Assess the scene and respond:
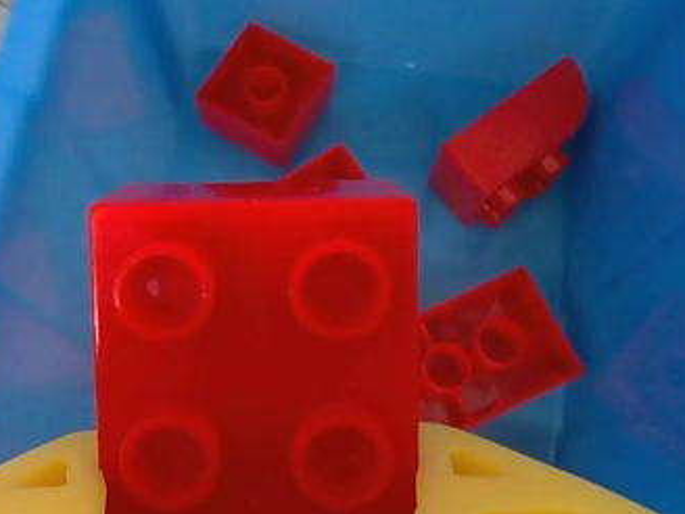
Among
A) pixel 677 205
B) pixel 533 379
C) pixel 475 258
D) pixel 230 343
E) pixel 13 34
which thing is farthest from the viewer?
pixel 475 258

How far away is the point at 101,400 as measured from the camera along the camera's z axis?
6.9cm

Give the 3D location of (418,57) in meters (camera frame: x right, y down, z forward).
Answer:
(0.024, -0.064, 0.259)

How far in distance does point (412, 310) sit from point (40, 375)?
0.127 m

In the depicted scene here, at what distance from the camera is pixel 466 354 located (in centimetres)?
22.4

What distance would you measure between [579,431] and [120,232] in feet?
0.608

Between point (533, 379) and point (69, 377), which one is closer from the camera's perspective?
point (69, 377)

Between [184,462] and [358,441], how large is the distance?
0.049ft

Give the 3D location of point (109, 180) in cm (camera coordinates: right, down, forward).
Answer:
(-5.9, -1.9, 20.2)

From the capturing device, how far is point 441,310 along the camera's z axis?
225mm

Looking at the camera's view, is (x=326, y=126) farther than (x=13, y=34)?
Yes

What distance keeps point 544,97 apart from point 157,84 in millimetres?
111

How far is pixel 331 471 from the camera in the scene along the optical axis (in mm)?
72

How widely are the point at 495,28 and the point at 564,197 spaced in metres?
0.057

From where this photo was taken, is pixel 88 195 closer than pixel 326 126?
Yes

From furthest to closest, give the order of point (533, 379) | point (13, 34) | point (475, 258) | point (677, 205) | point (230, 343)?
1. point (475, 258)
2. point (533, 379)
3. point (677, 205)
4. point (13, 34)
5. point (230, 343)

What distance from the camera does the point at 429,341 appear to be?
223 millimetres

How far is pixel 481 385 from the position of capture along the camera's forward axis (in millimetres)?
226

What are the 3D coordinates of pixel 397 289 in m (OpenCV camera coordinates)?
(0.004, 0.003, 0.069)

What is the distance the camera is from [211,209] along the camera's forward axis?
0.217 feet

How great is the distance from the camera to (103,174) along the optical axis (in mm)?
195

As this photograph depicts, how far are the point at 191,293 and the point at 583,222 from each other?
0.632 ft

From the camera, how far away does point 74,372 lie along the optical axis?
0.195 metres
